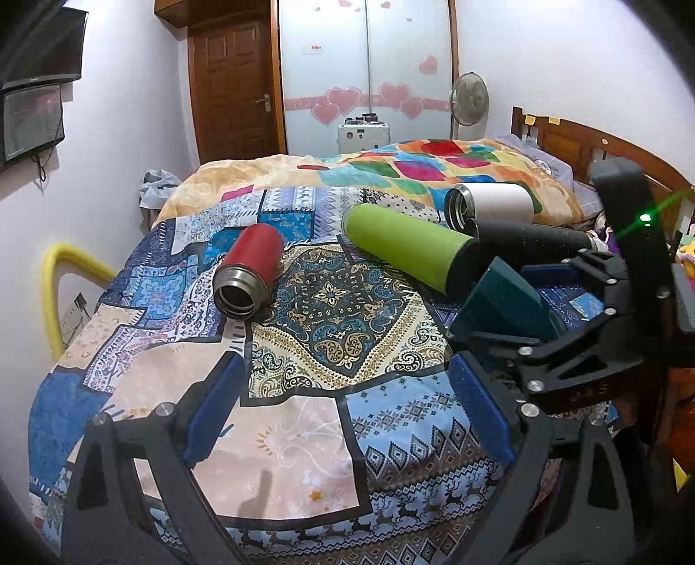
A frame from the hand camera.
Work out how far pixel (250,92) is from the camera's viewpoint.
200.7 cm
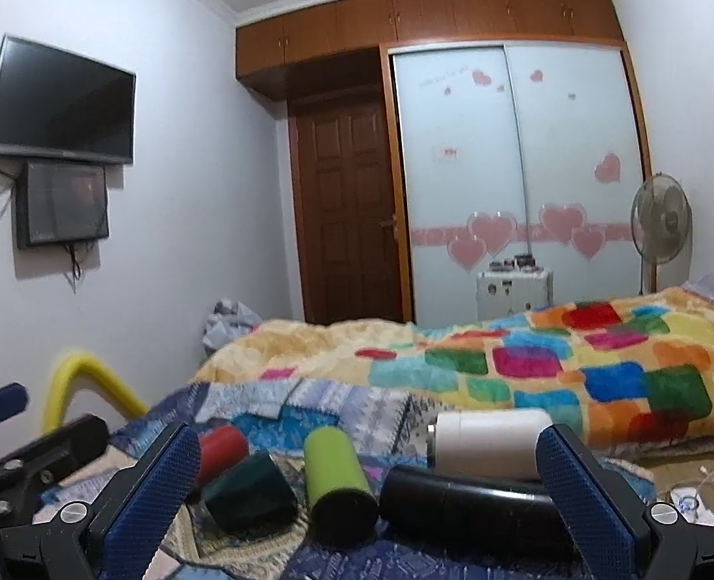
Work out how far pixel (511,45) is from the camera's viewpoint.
195.5 cm
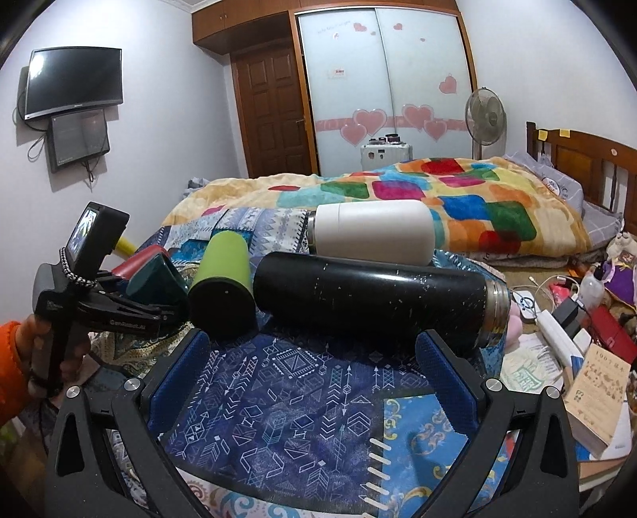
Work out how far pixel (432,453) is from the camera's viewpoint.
10.0 cm
